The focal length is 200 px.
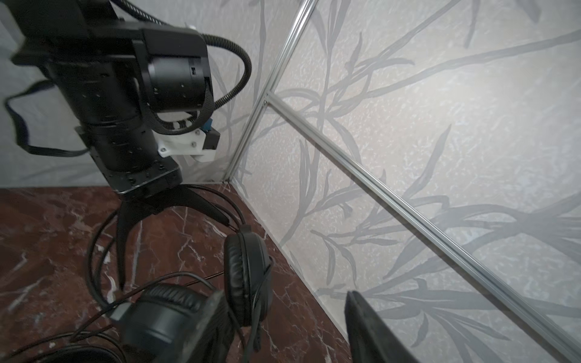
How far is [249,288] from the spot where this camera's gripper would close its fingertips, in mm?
134

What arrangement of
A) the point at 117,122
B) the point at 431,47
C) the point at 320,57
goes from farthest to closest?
the point at 320,57, the point at 431,47, the point at 117,122

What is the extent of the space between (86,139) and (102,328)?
0.338 meters

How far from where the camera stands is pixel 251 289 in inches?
8.37

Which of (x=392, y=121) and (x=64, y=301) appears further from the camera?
(x=392, y=121)

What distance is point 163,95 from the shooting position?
188 mm

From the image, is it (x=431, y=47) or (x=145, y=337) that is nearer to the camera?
(x=145, y=337)

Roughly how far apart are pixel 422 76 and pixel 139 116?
61.7 centimetres

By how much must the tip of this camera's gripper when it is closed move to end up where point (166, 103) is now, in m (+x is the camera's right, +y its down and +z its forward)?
(-0.109, -0.121, 0.098)

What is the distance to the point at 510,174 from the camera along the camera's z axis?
42.8 centimetres

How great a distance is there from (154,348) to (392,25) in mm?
764

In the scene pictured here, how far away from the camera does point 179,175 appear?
9.90 inches

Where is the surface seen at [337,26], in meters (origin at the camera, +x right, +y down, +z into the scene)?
(0.174, -0.467, 0.649)

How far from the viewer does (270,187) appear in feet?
2.723

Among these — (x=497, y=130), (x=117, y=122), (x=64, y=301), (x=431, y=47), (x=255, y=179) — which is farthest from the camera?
(x=255, y=179)

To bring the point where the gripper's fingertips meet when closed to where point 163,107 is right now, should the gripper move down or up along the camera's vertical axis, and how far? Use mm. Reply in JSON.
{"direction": "up", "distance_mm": 118}

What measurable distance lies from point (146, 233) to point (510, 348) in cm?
86.5

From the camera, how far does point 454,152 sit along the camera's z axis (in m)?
0.482

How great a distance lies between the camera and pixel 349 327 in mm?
86

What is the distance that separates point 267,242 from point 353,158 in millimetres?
403

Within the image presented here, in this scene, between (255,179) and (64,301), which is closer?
(64,301)

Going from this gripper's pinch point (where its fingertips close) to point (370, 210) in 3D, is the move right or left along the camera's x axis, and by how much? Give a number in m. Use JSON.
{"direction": "right", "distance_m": 0.258}

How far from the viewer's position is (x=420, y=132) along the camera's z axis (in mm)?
522

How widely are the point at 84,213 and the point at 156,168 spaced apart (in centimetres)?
42.0

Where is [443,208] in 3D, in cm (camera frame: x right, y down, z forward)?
(38.9, 5.7, 49.6)

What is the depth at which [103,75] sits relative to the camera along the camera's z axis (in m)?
0.169

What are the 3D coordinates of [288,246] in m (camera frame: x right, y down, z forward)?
(0.021, 0.227, 0.776)
